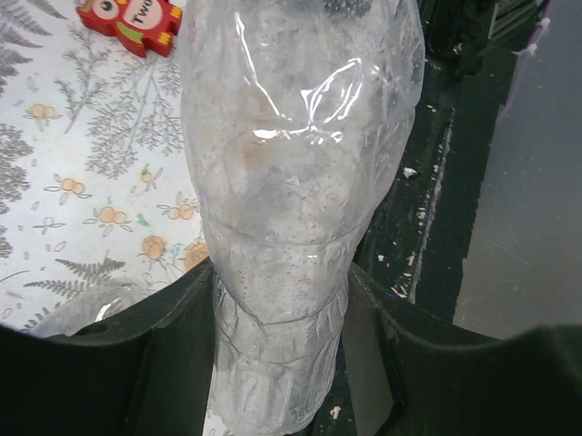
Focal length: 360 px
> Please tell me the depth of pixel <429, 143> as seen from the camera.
approximately 369 mm
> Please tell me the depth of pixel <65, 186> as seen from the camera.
approximately 275 mm
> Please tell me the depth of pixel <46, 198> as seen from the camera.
approximately 271 mm
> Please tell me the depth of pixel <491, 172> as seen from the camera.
approximately 387 mm
